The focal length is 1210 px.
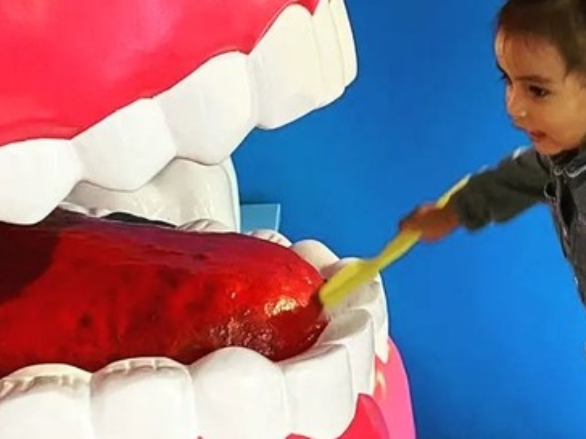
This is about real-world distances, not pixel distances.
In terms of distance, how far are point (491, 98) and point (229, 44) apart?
134 cm

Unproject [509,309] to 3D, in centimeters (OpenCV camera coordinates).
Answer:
(36, 15, 201)

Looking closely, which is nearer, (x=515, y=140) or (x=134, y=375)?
(x=134, y=375)

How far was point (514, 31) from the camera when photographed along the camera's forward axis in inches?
43.7

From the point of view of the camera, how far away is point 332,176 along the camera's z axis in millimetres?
1980

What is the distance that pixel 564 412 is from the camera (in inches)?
81.2

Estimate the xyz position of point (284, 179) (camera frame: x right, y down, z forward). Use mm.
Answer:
(-15, -66, 1993)

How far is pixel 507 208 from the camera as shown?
1316mm

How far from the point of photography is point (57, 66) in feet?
1.85

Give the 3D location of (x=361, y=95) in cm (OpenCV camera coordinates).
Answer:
(11, -20, 193)

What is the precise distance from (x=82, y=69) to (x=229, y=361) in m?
0.18

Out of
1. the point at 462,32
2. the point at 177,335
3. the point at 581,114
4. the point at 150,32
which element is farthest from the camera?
the point at 462,32

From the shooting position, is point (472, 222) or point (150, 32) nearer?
point (150, 32)

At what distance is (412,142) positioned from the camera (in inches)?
76.4

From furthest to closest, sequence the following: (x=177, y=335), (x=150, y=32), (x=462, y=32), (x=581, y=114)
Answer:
(x=462, y=32) > (x=581, y=114) > (x=177, y=335) > (x=150, y=32)

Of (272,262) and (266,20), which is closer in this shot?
(266,20)

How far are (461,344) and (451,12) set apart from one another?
0.57 m

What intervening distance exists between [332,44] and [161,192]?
17.1 inches

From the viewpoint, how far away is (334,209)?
6.56ft

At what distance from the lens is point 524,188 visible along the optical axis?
132 centimetres

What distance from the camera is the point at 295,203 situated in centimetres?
200

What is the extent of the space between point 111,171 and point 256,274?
0.20 m

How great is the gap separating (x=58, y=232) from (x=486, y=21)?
1166 millimetres
